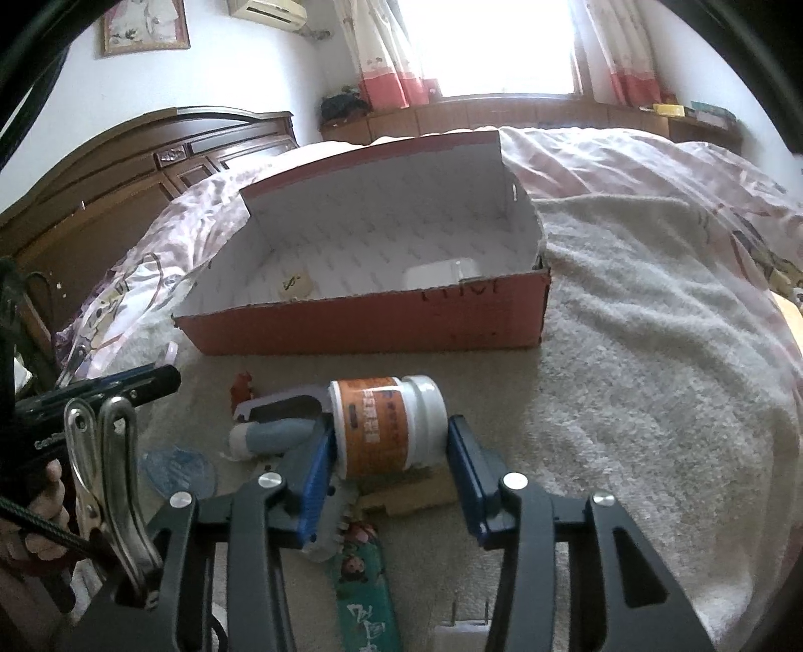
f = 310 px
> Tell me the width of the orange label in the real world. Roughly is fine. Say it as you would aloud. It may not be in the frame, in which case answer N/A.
Two centimetres.
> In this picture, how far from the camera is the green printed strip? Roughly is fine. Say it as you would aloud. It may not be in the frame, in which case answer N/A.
Nine centimetres.
